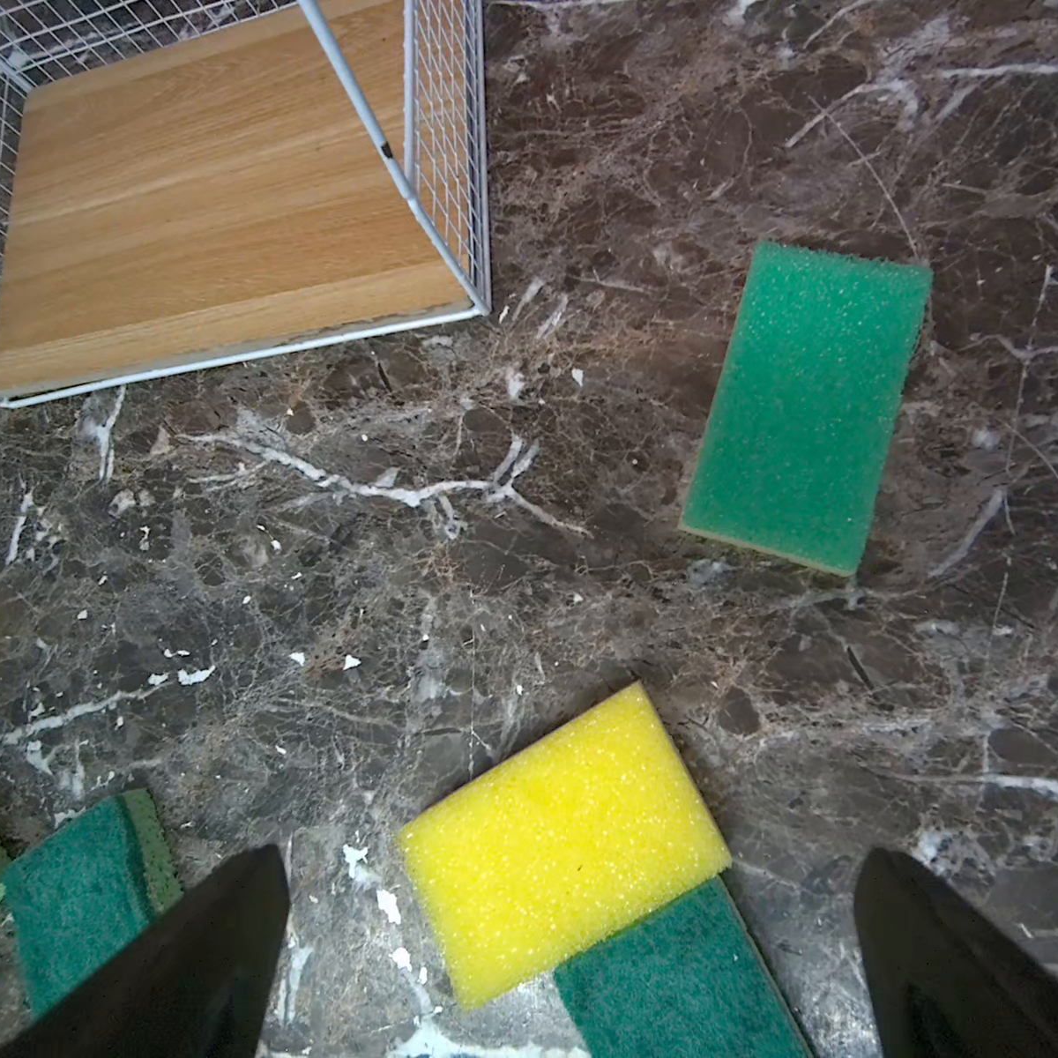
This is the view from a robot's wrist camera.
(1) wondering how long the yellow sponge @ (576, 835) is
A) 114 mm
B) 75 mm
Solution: A) 114 mm
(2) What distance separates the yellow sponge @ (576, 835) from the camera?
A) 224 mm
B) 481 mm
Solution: A) 224 mm
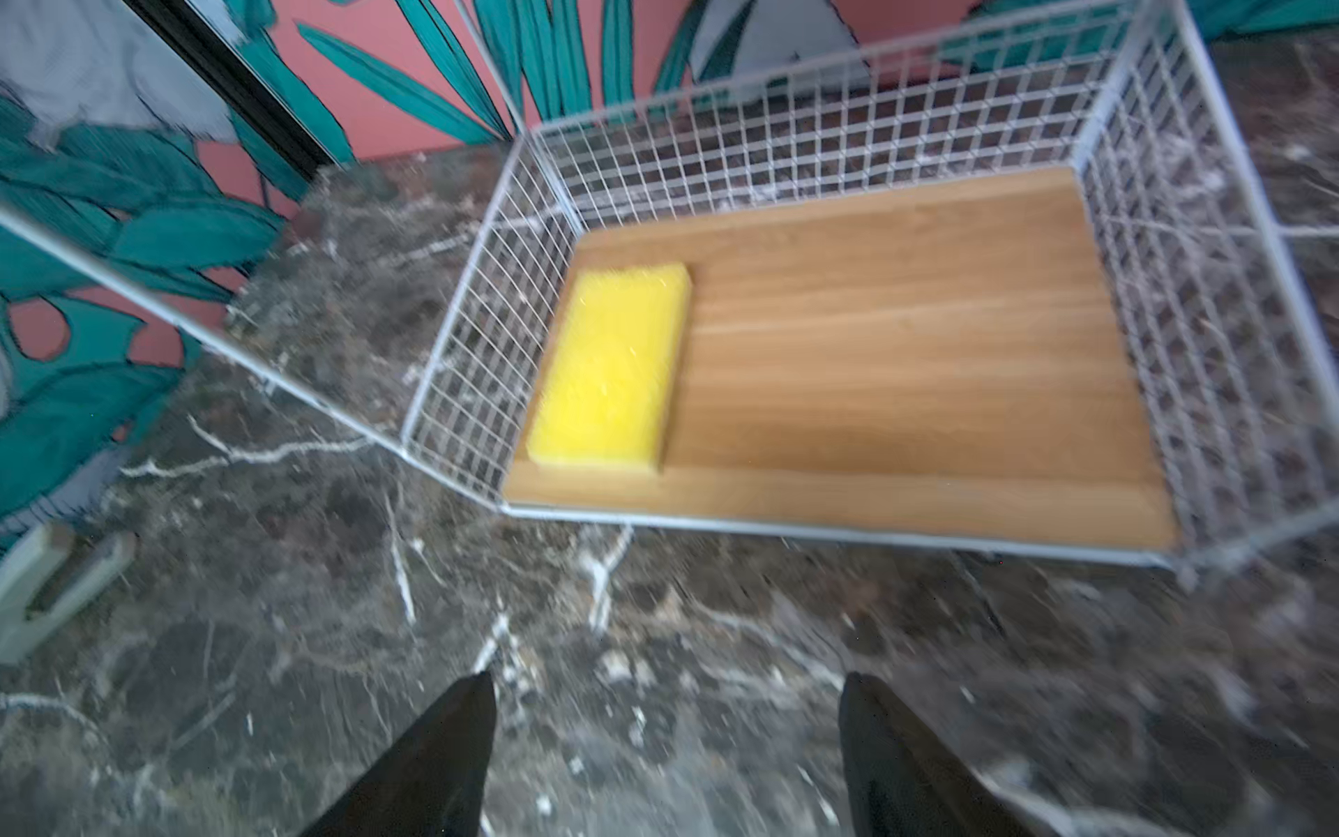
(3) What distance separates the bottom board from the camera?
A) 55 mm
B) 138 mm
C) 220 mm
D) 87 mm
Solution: C) 220 mm
